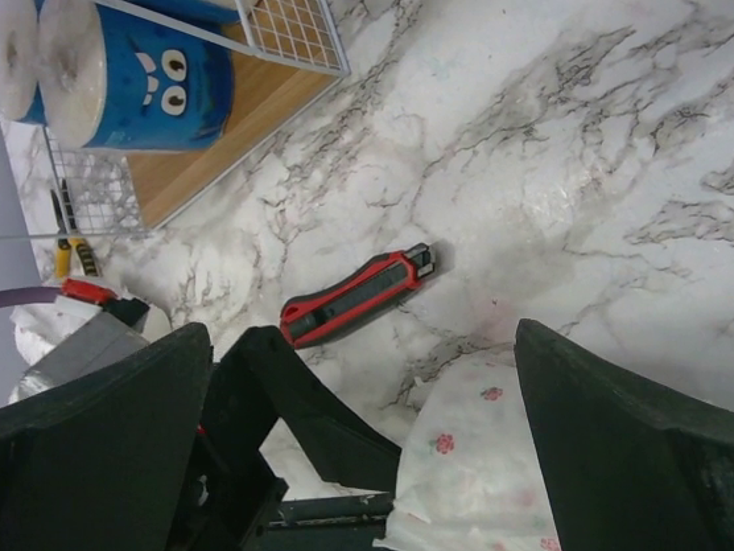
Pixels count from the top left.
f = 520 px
If the items were numbered upward starting from the bottom of the picture, which of the dotted paper towel roll @ (13, 25) or the red-and-black utility knife @ (318, 317) gets the smaller number?
A: the red-and-black utility knife
B: the dotted paper towel roll
A

If a vertical crop line were drawn between the red-and-black utility knife @ (318, 317) and the dotted paper towel roll @ (13, 25), which side, left or right, should you keep to retain the dotted paper towel roll @ (13, 25)?
A: right
B: left
B

If the dotted paper towel roll @ (13, 25) were spun around to face directly toward the red-and-black utility knife @ (318, 317), which side of the picture would it be facing, right or left?
A: left
B: right
B

Treating the picture as a map oriented with north at the top, which is further south: the dotted paper towel roll @ (13, 25) or the red-and-black utility knife @ (318, 317)?
A: the dotted paper towel roll
B: the red-and-black utility knife
B

